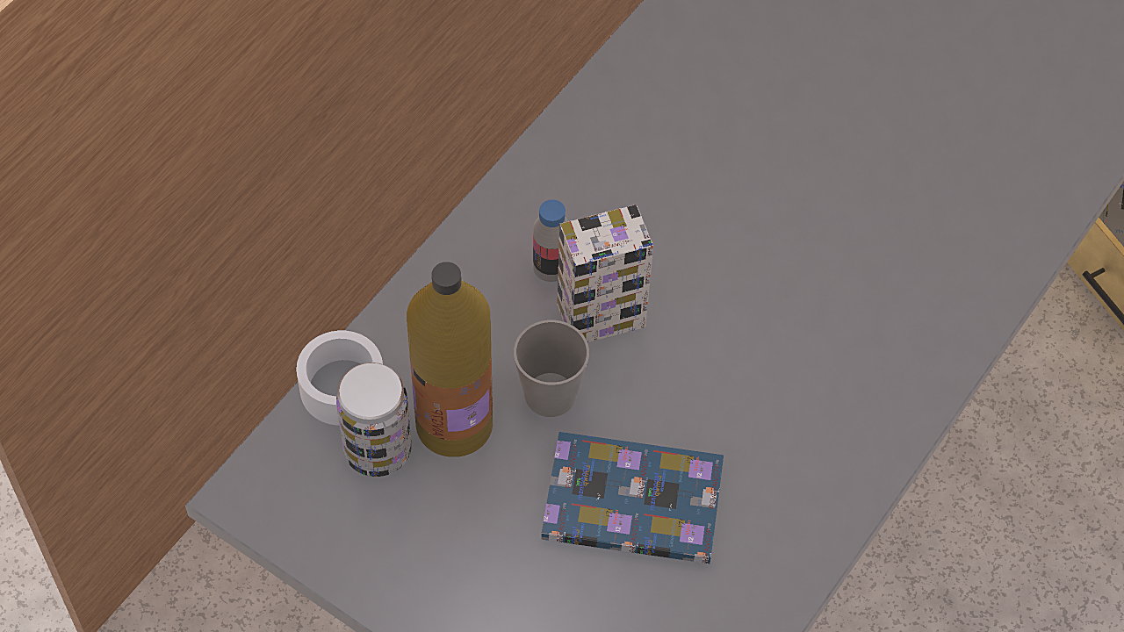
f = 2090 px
Does the camera see the book at (633, 498) from a shorter distance than the spot at pixel (320, 233)?
(A) No
(B) Yes
Answer: (B) Yes
How far does the camera sit from the bottle at (547, 240)?
(A) 1.24 m
(B) 0.64 m
(C) 0.33 m
(D) 2.42 m
Answer: (D) 2.42 m
what is distance of the spot at pixel (683, 490) to the camera
(A) 2.33 m
(B) 1.50 m
Answer: (A) 2.33 m
What's the z-distance of the jar at (374, 420) from the camera?
(A) 2.24 m
(B) 1.16 m
Answer: (A) 2.24 m
